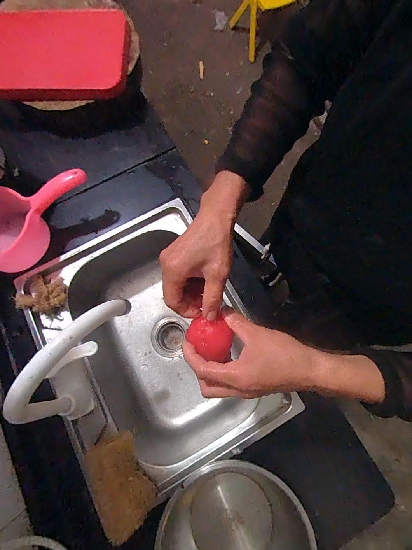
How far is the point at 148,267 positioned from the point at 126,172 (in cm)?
25.8

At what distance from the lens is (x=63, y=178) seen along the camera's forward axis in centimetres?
50.4

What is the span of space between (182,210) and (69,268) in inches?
11.42

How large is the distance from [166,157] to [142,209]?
0.151 metres

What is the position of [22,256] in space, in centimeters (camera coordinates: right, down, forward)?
(-38.6, -3.9, 54.5)

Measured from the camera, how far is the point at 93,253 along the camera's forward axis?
59.3cm

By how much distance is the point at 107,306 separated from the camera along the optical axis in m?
0.317

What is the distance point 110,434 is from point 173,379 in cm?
21.4

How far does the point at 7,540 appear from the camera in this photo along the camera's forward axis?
0.369 metres

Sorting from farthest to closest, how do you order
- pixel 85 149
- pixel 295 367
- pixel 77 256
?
pixel 85 149 > pixel 77 256 > pixel 295 367

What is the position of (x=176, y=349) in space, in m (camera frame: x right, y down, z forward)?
(-0.082, 0.207, 0.716)

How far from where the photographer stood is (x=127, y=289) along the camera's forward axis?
74.0 centimetres

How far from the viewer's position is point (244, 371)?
26.3cm

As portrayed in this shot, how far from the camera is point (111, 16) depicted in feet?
2.060

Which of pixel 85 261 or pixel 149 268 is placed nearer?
pixel 85 261

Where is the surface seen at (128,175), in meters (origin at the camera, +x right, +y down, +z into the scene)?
(-0.191, -0.243, 0.633)

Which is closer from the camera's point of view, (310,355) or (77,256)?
(310,355)

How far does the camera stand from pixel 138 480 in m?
0.439

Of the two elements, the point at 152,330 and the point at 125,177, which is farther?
the point at 152,330

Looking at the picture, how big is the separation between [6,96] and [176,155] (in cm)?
38.6

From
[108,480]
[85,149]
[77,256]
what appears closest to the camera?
[108,480]

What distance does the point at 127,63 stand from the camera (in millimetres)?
612

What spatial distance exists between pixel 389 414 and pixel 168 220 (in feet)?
1.714
